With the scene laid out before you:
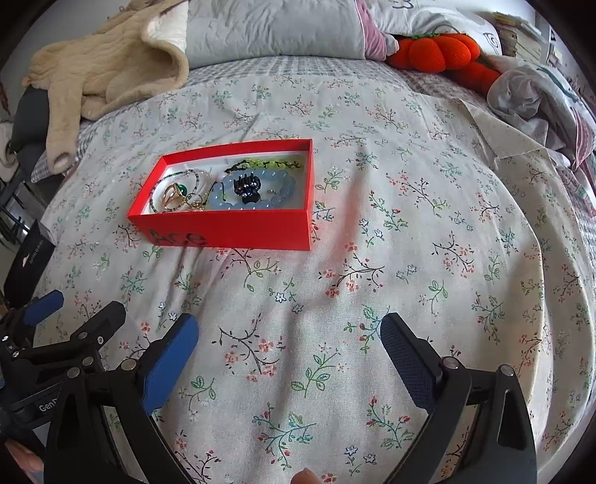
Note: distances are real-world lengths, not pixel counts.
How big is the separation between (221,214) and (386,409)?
0.200 metres

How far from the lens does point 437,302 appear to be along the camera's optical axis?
173mm

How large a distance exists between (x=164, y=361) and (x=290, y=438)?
11.9cm

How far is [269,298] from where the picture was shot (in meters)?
0.192

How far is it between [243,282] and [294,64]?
0.586 metres

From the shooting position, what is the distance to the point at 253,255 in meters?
0.211

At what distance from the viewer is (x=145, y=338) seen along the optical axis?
0.179m

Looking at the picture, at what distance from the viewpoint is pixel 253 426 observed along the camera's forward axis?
130 millimetres

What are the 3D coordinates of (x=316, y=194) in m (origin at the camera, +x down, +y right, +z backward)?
(-0.064, 0.027, -0.247)

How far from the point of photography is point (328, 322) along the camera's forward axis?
175 mm

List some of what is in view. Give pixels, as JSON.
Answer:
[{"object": "grey pillow", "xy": [271, 29]}, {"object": "orange pumpkin plush", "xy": [443, 51]}, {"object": "beige fleece garment", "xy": [108, 70]}]

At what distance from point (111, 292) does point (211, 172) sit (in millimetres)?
187

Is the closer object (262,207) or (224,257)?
(262,207)

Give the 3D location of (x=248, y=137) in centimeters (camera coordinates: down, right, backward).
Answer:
(-17.1, -6.5, -31.0)

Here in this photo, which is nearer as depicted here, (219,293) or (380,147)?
(219,293)

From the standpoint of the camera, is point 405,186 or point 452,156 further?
point 452,156

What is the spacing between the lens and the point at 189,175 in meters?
0.235

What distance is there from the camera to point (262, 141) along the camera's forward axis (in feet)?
0.690
